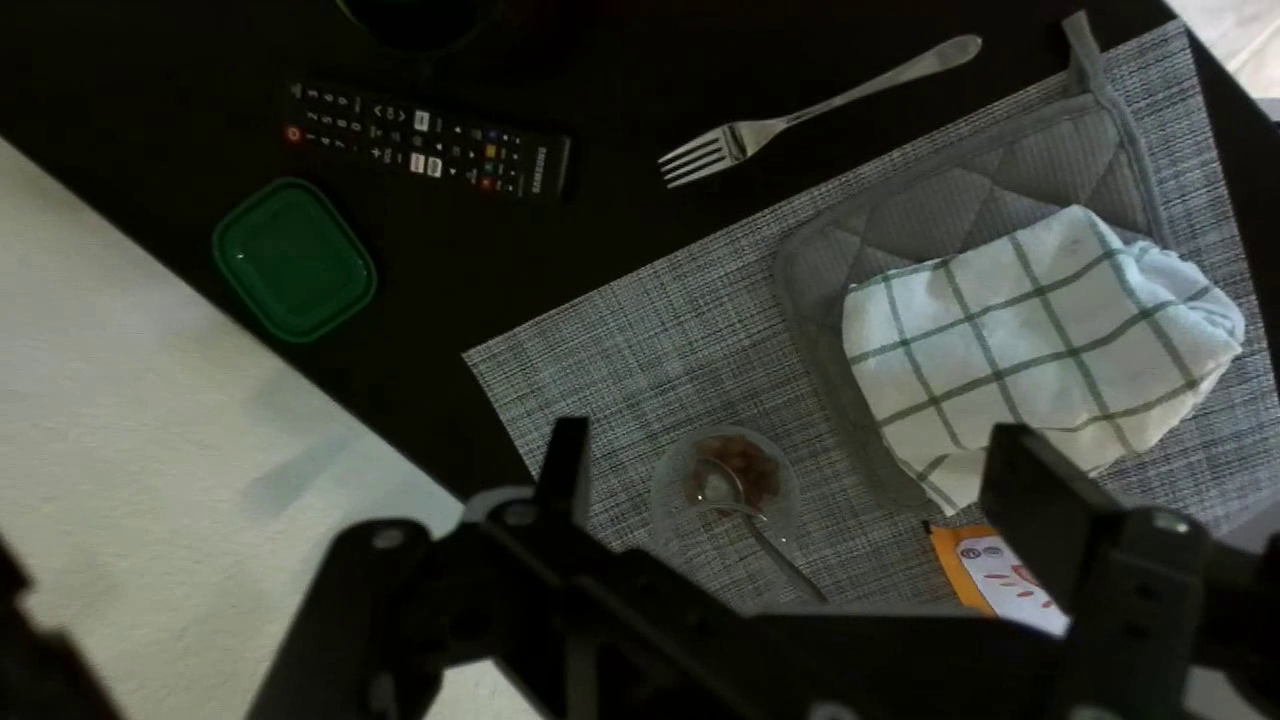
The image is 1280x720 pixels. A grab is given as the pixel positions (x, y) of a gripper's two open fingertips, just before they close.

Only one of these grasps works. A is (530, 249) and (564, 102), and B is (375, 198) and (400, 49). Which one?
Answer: B

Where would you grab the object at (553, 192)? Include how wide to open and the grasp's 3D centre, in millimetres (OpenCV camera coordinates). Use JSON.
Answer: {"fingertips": [[428, 192], [440, 79]], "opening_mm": 66, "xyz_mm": [-124, -134, 435]}

